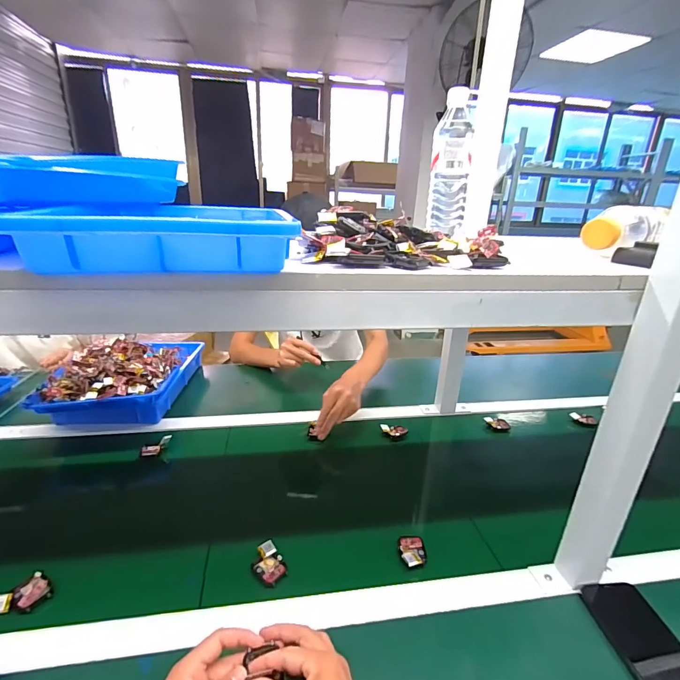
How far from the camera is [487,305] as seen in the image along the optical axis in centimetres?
37.6

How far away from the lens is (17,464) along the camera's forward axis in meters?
0.741

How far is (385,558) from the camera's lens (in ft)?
1.750

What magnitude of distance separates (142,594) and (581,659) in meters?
0.521

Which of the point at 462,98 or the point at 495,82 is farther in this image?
the point at 495,82

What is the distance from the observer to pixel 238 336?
1.159 metres

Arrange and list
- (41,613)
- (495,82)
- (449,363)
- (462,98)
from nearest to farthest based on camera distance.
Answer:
(41,613) < (462,98) < (495,82) < (449,363)

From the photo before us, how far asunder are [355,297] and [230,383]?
2.472 ft

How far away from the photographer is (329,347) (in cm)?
122.2

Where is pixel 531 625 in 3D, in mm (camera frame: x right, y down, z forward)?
(227, 339, 446)

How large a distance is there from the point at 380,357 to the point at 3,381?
894 millimetres

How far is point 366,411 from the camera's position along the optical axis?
2.866 feet

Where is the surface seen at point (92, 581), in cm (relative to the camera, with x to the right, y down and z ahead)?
(-31.6, 30.8, 48.1)

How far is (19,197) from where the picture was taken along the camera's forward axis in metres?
0.320

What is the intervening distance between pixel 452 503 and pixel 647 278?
73.3cm

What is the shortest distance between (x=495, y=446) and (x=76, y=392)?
0.878m

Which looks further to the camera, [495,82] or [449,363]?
[449,363]

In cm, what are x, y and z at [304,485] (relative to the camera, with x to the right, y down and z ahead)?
(-10.7, 43.4, 112.6)

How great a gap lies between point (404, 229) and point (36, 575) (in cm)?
61.7

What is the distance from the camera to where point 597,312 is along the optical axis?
1.301 ft

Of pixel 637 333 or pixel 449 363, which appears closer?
pixel 637 333

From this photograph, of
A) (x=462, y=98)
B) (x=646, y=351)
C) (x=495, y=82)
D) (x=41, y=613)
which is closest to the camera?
(x=646, y=351)

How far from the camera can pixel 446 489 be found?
0.949 metres
